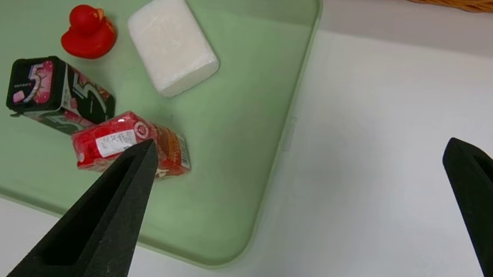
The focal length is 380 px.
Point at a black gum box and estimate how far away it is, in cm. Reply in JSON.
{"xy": [56, 97], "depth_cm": 27.9}
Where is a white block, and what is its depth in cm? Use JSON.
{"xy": [177, 55], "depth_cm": 32.6}
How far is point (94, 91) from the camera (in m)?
0.32
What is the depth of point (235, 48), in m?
0.35
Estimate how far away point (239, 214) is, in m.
0.31
